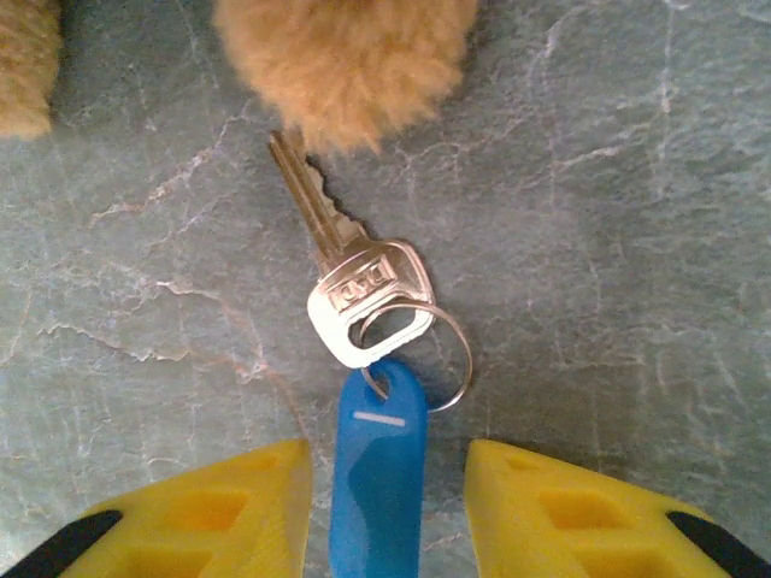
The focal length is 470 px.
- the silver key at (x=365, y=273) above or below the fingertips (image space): Above
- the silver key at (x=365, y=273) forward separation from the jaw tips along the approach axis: 1.6 cm
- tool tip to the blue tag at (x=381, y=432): 0.6 cm
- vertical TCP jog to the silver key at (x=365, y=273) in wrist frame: Up: 3.4 cm
